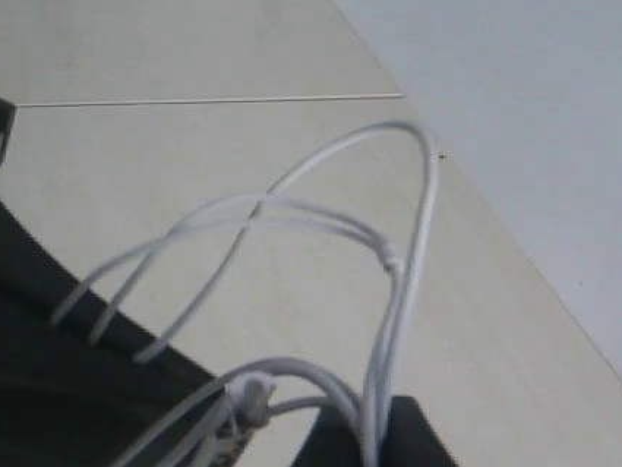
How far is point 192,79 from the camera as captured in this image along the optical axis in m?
0.84

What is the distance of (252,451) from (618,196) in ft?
1.22

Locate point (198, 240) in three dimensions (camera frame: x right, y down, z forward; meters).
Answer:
(-0.100, 0.007, 0.649)

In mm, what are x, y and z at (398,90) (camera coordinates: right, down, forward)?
(112, -182, 916)

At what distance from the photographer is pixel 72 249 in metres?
0.62

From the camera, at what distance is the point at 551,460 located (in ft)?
1.85

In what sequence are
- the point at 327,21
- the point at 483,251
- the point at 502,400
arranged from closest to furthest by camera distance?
the point at 502,400 → the point at 483,251 → the point at 327,21

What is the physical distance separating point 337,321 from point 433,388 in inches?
3.89

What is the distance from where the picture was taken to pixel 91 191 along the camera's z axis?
67.3 cm

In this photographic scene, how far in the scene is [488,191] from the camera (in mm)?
776

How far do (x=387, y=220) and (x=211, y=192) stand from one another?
17.6cm

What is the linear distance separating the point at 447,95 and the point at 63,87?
1.359 ft

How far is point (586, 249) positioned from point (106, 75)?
1.755ft

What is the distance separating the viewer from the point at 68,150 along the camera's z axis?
707mm

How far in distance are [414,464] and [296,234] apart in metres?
0.59

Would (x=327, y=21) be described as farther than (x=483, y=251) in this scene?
Yes

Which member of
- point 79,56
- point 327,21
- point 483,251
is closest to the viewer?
point 483,251

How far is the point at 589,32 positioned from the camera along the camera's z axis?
620mm

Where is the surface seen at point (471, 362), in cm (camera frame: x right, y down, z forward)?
(14.0, 11.2, 61.8)

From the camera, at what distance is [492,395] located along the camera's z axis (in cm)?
59.6

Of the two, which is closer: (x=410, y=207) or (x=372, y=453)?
(x=372, y=453)

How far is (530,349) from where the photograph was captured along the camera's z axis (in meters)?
0.65

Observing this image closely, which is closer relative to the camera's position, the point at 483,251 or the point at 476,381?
the point at 476,381
